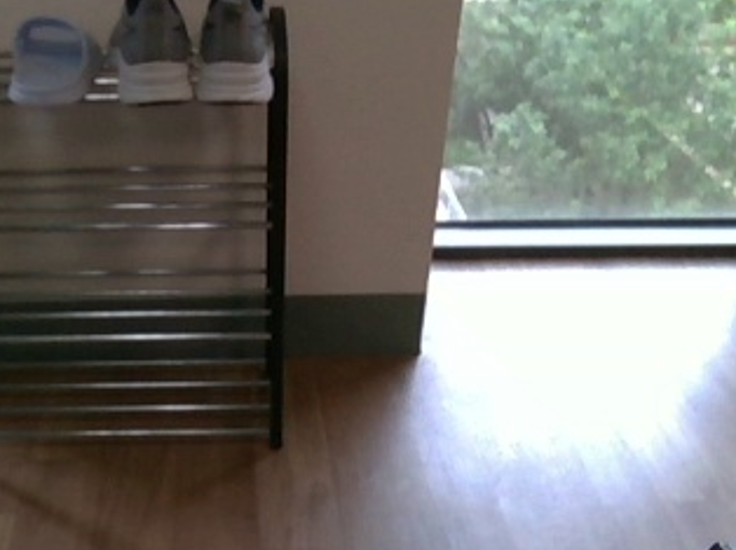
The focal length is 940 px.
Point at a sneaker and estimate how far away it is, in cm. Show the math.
Location: (235, 31)
Endpoints: (202, 38), (270, 38)
Size in the image = 270 - 202 = 68 px
True size: about 7.9 cm
Distance from the camera = focal length * true size / size in the image = 940 * 7.9 / 68 = 109.2 cm
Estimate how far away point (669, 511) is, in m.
1.17
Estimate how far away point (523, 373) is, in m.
1.43
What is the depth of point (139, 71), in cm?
109.7
